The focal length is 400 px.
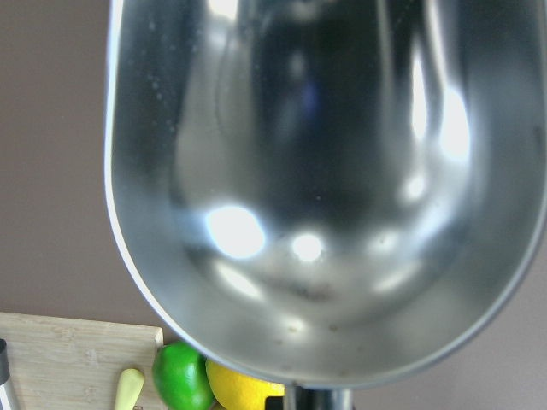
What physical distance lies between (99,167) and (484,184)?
0.280 meters

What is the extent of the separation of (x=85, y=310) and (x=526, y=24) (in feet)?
1.256

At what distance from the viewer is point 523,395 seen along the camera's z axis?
1.220ft

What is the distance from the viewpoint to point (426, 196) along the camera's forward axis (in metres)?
0.135

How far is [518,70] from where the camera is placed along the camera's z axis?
4.31 inches

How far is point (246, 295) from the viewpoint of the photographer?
119 millimetres

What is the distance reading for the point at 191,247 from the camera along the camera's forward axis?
0.123m

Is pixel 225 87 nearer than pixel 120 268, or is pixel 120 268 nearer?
pixel 225 87

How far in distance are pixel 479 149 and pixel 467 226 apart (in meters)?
0.025

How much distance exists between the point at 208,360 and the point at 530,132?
298mm

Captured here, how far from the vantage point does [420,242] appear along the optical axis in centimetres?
13.1

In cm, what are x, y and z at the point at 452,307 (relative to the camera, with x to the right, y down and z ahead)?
(5.0, 3.0, 11.2)

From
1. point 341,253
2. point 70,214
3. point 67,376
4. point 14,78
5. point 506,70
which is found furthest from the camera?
point 67,376

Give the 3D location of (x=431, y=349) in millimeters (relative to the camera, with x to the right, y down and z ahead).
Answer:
(42, 39, 106)

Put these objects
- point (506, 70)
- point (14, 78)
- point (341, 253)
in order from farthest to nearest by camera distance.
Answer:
point (14, 78) > point (341, 253) > point (506, 70)

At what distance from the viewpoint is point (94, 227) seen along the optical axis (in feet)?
1.092

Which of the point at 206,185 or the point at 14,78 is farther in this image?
the point at 14,78

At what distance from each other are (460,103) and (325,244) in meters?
0.066

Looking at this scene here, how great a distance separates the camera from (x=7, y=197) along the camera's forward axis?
0.327 metres

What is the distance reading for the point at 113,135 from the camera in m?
0.122

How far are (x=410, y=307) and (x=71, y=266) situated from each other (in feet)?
1.048

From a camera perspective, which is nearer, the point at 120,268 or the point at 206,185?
the point at 206,185

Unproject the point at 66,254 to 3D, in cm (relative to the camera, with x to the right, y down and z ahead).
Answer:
(-18.1, 4.5, 34.4)
